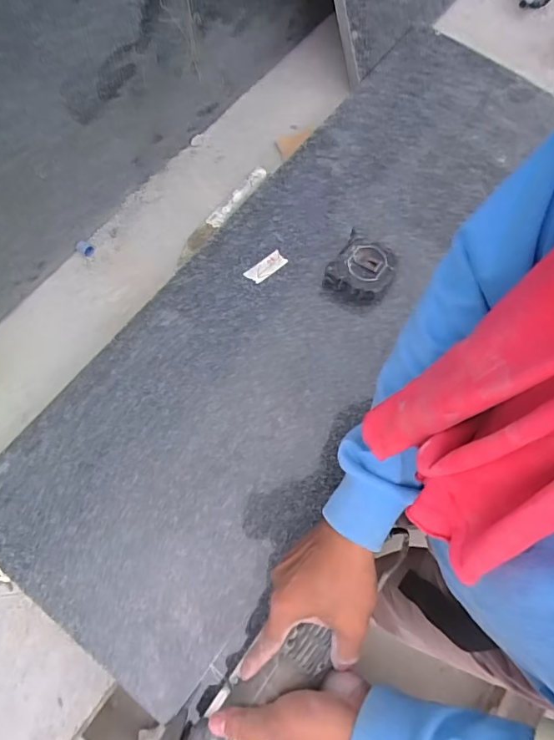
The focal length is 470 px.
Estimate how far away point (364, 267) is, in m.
0.60
